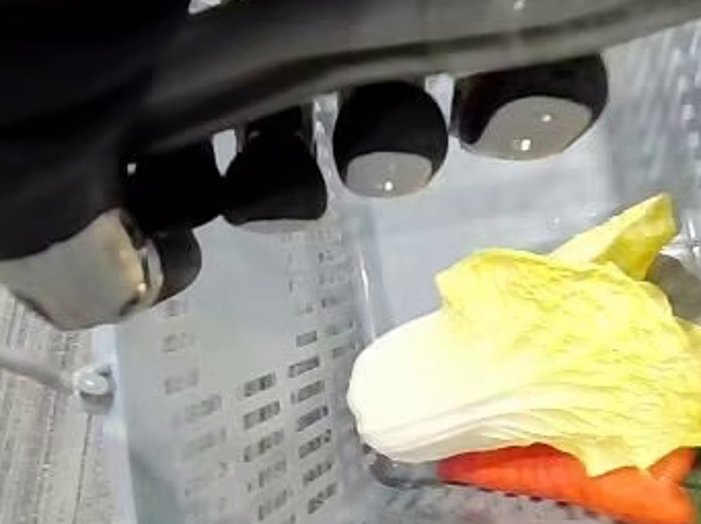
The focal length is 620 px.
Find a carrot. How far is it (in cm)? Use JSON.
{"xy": [642, 498], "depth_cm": 25.7}
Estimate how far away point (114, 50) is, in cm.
6.1
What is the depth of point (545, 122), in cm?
8.9
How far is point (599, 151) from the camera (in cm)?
33.7
